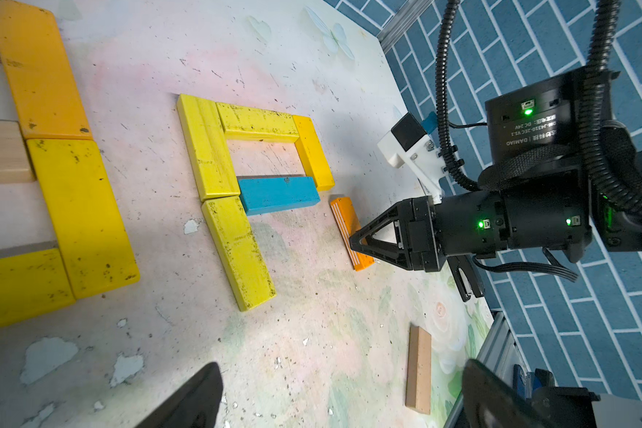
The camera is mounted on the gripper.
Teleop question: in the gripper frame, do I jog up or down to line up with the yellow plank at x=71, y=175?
up
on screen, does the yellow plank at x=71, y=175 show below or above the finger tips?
above
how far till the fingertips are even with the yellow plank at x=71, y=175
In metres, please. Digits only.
0.083
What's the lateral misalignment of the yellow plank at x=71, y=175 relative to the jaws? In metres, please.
left by 0.163
